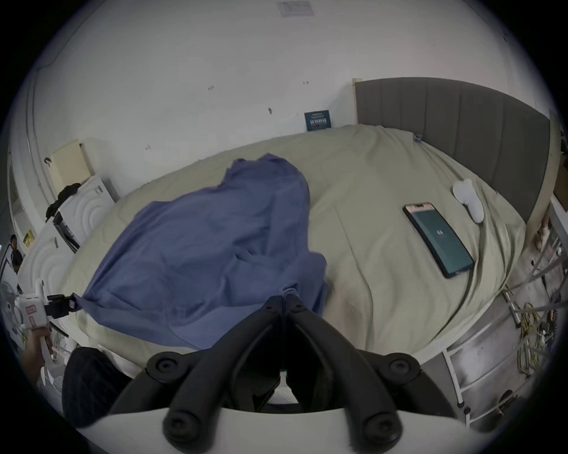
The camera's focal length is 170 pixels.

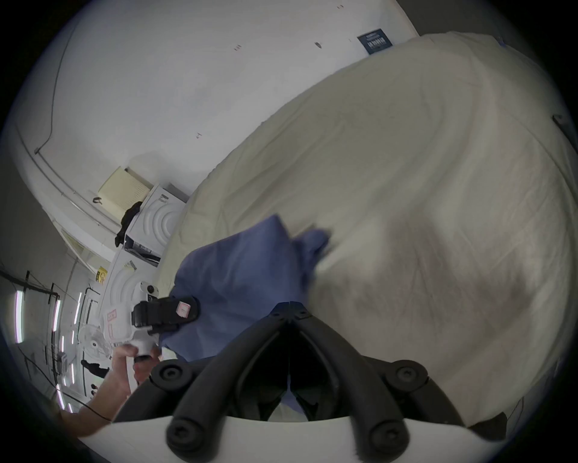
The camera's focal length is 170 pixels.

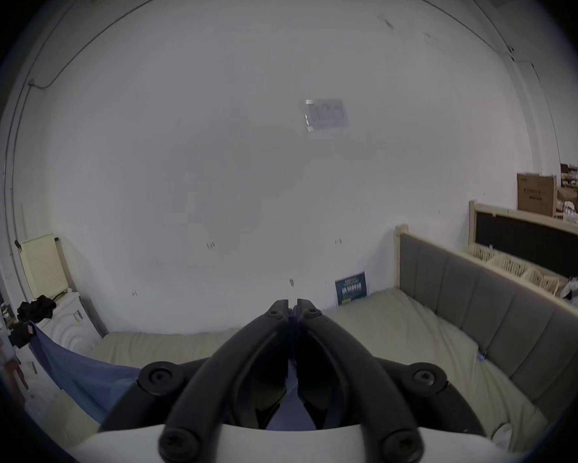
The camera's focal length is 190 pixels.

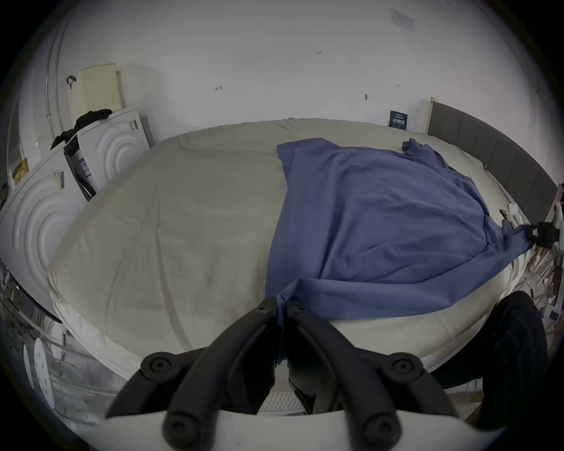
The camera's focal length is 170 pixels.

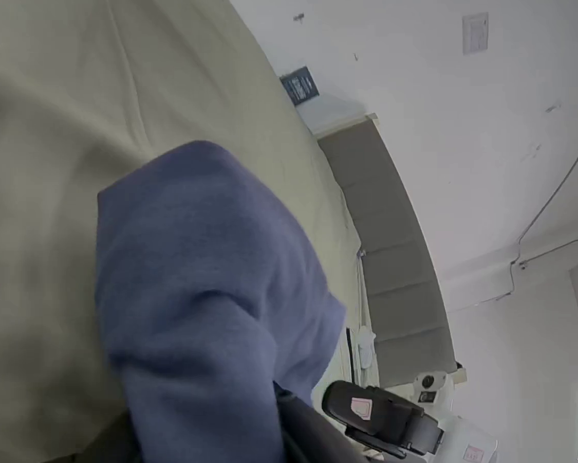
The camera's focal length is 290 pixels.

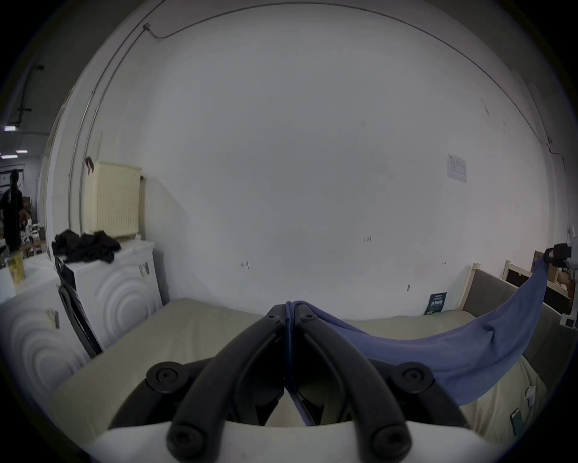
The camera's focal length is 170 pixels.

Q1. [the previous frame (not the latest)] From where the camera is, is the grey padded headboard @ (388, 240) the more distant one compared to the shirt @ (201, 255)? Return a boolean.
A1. True

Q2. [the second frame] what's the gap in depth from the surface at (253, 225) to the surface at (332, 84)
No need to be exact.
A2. It's 7 in deeper.

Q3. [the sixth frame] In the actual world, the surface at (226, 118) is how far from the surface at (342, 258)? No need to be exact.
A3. Best guess: 41 in.

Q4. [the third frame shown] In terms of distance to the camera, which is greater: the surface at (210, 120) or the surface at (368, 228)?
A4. The surface at (368, 228).

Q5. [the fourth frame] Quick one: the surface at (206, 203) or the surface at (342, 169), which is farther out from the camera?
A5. The surface at (342, 169) sits farther back.

